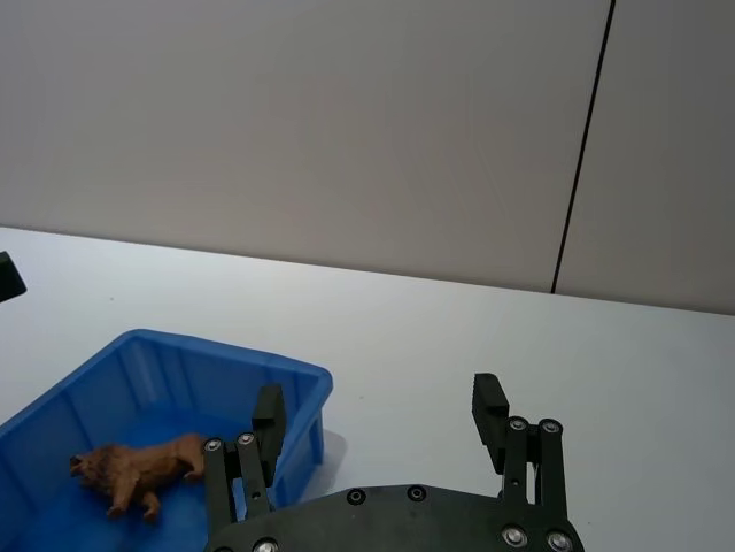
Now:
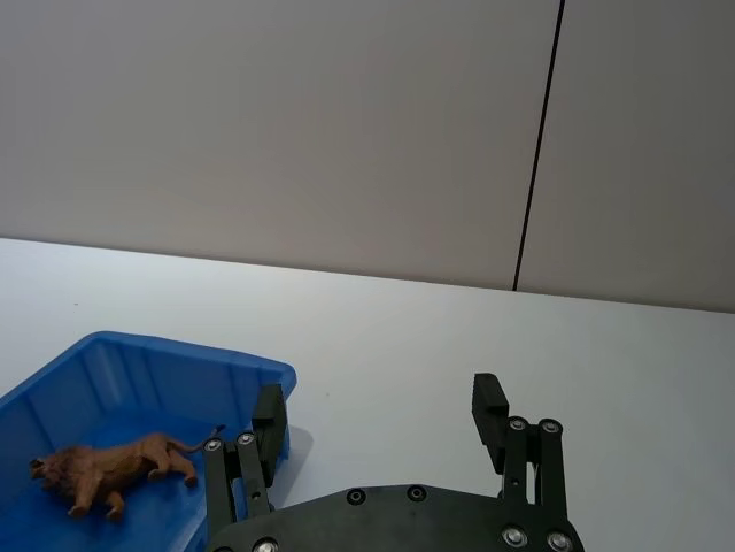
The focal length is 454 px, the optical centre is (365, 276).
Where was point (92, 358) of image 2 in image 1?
[129, 356]
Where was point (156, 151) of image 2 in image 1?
[190, 148]
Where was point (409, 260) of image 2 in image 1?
[443, 260]
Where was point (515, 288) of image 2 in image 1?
[553, 290]
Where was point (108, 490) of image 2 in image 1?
[144, 491]
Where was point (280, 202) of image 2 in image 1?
[313, 201]
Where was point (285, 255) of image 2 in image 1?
[316, 254]
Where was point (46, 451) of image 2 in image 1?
[85, 448]
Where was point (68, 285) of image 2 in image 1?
[103, 282]
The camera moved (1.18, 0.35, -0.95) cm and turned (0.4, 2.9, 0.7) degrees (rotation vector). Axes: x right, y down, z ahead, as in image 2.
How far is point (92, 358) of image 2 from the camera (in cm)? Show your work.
Same point in image 1: (129, 356)
Lens distortion: small
With the camera's turn undone = (129, 356) rotated by (-0.4, -2.9, -0.7) degrees = (100, 365)
Disparity in x = 100 - 92 = 8 px, too small to triangulate
Depth: about 35.1 cm
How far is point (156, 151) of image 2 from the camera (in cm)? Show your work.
Same point in image 1: (190, 148)
Lens distortion: small
With the camera's turn undone = (190, 148) rotated by (-0.4, -2.9, -0.7) degrees = (162, 151)
Disparity in x = 162 - 156 = 6 px, too small to triangulate
Depth: about 57.3 cm
